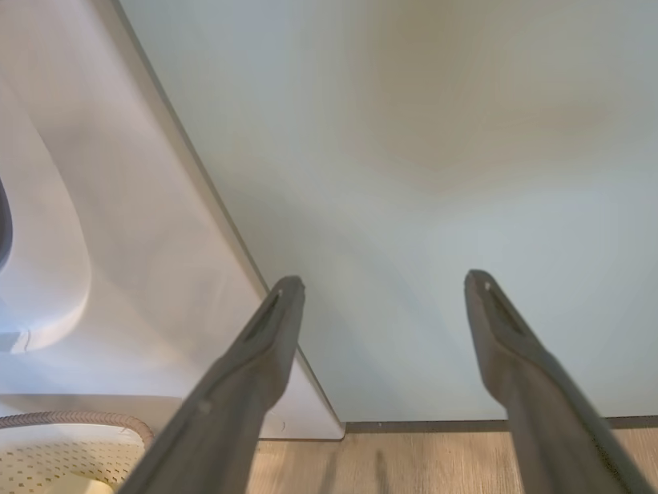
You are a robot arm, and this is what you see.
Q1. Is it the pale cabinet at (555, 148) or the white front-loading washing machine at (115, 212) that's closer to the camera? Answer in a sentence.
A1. Between the pale cabinet at (555, 148) and the white front-loading washing machine at (115, 212), the one that comes first in depth is the pale cabinet.

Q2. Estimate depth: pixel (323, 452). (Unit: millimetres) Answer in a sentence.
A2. Seen from the camera, pixel (323, 452) lies at a depth of 491 mm.

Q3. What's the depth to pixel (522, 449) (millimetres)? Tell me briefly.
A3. Along the camera's viewing axis, pixel (522, 449) is 69 mm out.

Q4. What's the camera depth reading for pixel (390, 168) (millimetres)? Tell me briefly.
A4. The depth of pixel (390, 168) is 200 mm.

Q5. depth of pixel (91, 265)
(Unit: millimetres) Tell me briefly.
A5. Pixel (91, 265) has a depth from the camera of 290 mm.

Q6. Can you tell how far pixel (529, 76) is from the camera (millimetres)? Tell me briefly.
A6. The range from the camera to pixel (529, 76) is 156 mm.

